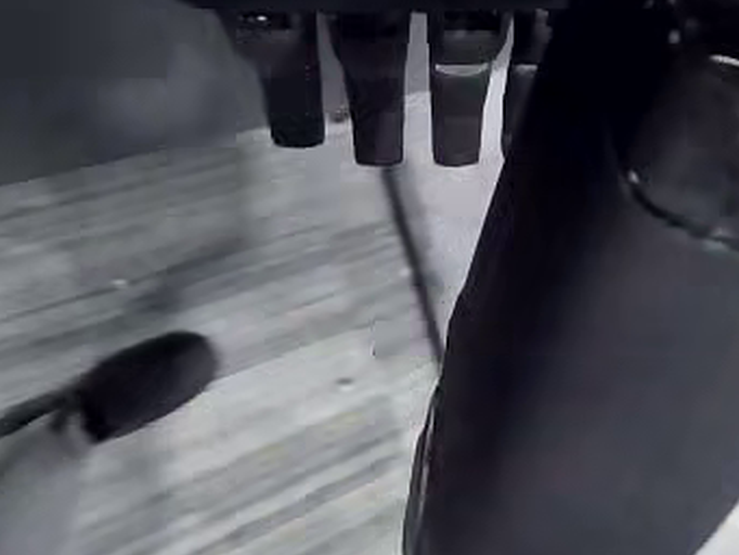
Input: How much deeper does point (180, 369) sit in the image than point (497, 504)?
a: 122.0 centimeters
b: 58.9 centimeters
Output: b
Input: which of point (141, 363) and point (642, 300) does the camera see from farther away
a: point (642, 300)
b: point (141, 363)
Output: b
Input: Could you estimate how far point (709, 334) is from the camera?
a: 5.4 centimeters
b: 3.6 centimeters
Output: a
